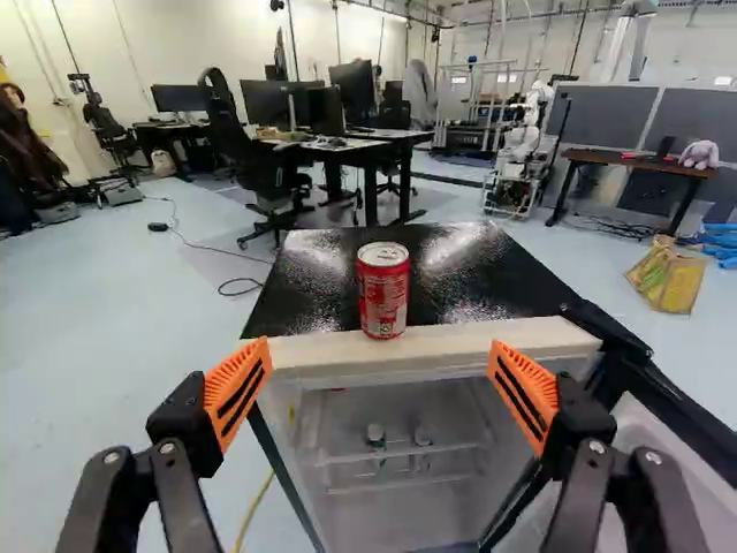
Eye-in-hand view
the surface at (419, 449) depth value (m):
0.6
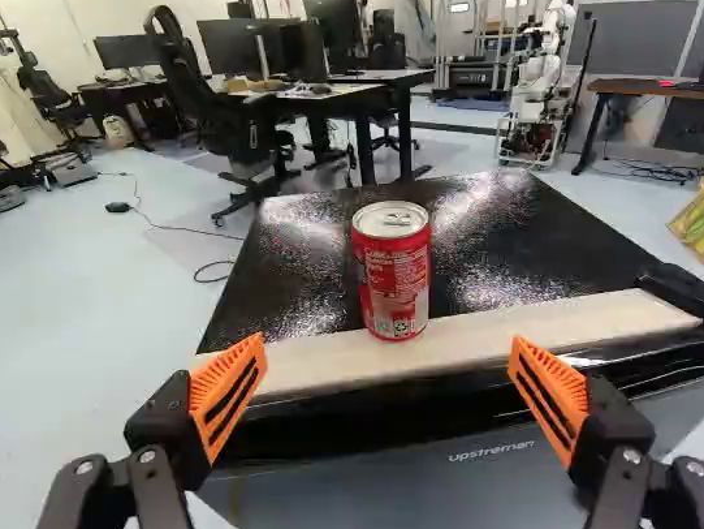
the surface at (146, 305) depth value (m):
1.7
